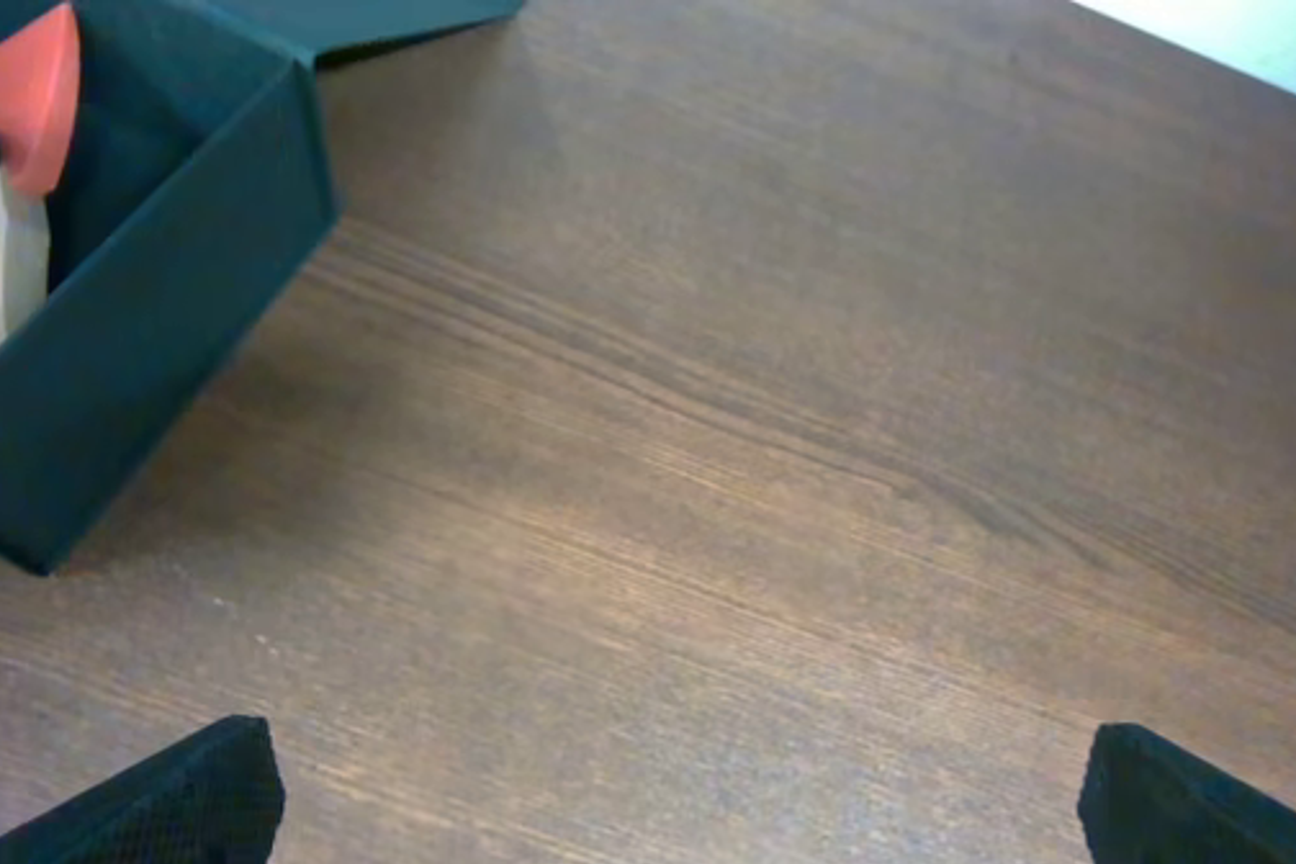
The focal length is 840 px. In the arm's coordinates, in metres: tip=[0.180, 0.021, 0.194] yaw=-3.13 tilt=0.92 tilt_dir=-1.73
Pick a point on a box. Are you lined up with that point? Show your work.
Box: pixel (191, 207)
Where the gripper would land if it went straight down: (539, 839)
Gap right in the image ≈ -0.132 m
Gap up in the image ≈ 0.180 m
Image right, in the arm's axes = (cos(yaw), sin(yaw)) = (cos(-3.13), sin(-3.13)) = (-1.000, -0.012)
Image up, in the arm's axes = (-sin(yaw), cos(yaw)) = (0.012, -1.000)
Move = gap right * image right + gap up * image up = -0.132 * (-1.000, -0.012) + 0.180 * (0.012, -1.000) = (0.134, -0.178) m
New position = tip + move = (0.180, 0.021) + (0.134, -0.178) = (0.314, -0.157) m
Length of the move = sqrt(0.134^2 + (-0.178)^2) = 0.223 m
Lined up (within 0.02 m)? 0.223 >= 0.02, so no
